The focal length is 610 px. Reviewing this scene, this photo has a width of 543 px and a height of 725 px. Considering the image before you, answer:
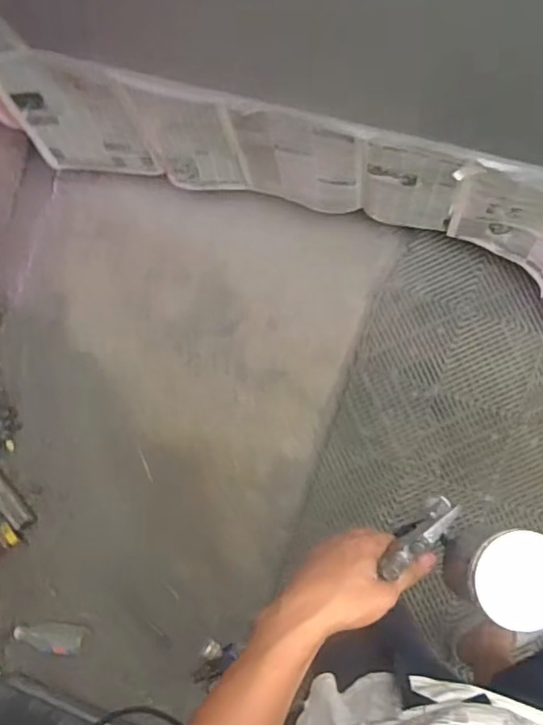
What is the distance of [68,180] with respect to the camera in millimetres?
1621

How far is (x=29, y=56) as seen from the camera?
120.4 centimetres

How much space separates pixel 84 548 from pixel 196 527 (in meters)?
0.278

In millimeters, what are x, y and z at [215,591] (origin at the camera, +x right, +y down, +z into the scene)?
(-135, 551, 1419)

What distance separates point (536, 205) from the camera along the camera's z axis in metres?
1.156

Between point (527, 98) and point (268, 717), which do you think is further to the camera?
point (527, 98)

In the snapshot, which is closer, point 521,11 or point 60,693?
point 521,11

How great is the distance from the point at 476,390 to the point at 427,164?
1.761 ft

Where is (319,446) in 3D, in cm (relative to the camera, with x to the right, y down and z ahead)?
(11.6, 20.6, 145.1)

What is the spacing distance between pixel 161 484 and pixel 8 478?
37.9 cm

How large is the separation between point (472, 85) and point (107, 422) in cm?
107.0

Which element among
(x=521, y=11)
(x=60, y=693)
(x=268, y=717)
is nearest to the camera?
(x=268, y=717)

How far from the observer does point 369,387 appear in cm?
145.4

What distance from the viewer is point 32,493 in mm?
1526

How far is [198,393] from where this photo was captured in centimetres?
152.9

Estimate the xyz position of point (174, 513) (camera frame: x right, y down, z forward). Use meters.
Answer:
(-0.237, 0.375, 1.482)

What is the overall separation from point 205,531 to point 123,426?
1.079 ft

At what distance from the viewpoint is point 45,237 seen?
162.8 cm

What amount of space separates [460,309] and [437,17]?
1.924 ft

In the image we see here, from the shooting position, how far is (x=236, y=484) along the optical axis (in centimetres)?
147.6

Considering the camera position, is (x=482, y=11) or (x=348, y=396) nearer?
(x=482, y=11)

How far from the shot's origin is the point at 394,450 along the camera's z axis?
1409mm

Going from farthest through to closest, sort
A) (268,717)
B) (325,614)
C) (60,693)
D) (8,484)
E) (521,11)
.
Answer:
(8,484)
(60,693)
(521,11)
(325,614)
(268,717)
